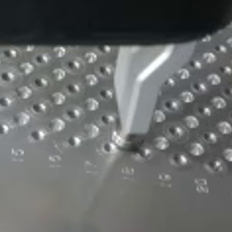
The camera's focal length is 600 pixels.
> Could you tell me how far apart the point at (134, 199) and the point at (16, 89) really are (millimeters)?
91 mm
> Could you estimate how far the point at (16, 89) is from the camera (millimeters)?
342 mm
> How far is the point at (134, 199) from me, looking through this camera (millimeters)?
318 mm
